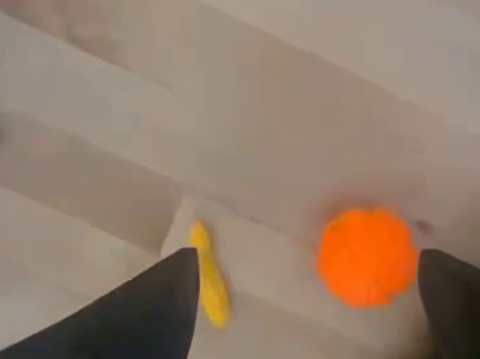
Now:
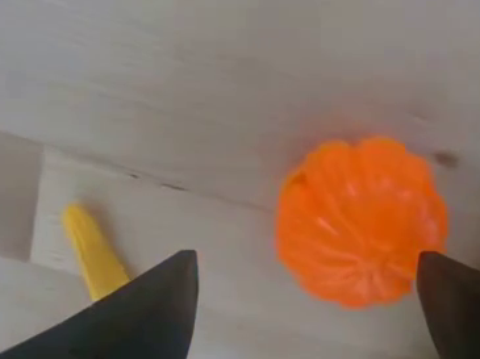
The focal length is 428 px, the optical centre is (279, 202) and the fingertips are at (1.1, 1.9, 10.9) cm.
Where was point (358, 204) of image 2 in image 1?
[367, 247]
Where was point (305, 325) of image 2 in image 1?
[322, 321]
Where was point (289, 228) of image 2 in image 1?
[326, 255]
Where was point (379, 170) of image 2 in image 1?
[381, 228]
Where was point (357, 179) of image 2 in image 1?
[367, 232]
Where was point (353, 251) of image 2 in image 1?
[361, 273]
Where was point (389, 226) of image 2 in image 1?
[384, 262]
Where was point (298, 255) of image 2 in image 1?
[329, 272]
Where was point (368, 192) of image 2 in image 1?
[373, 240]
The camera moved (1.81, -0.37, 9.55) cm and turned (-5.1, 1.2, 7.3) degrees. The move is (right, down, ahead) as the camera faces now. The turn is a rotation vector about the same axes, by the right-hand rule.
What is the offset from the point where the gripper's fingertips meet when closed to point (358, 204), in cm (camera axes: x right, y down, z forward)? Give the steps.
Match in image 1: (367, 247)
Lens distortion: small
Corrected for the turn = (367, 247) rotated by (5.1, -1.2, -7.3) degrees = (360, 198)
Parallax in y = 198 - 204 = -6 px, too small to triangulate
Estimated depth ≈ 11.9 cm
Right of the camera = (x - centre x) · depth / focal length = (358 - 279) · 11.9 / 428 = 2.2 cm
Down from the camera = (y - centre y) · depth / focal length = (204 - 202) · 11.9 / 428 = 0.1 cm
Offset = (right, down, depth) - fingertips = (2.2, 0.1, 11.9) - (1.1, 1.9, 10.9) = (1.1, -1.8, 1.0) cm
Is that point where the fingertips would close? no
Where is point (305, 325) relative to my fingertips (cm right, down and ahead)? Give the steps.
Match in image 1: (322, 321)
Lens distortion: small
Corrected for the turn = (322, 321) rotated by (5.1, -1.2, -7.3) degrees = (324, 275)
Parallax in y = 275 - 325 = -50 px
Pixels from centre = 275 - 202 = 73 px
Depth = (focal length · move down - pixels from centre · move ahead) / parallax = (428 · (-0.37) - 73 · 9.55) / (-50) = (-158.36 - 697.15) / (-50) = -855.51 / (-50) = 17.1 cm
Right of the camera = (x - centre x) · depth / focal length = (305 - 279) · 17.1 / 428 = 1.0 cm
Down from the camera = (y - centre y) · depth / focal length = (325 - 202) · 17.1 / 428 = 4.9 cm
Offset = (right, down, depth) - fingertips = (1.0, 4.9, 17.1) - (1.1, 1.9, 10.9) = (-0.1, 3.0, 6.2) cm
Is that point where the fingertips would close? no
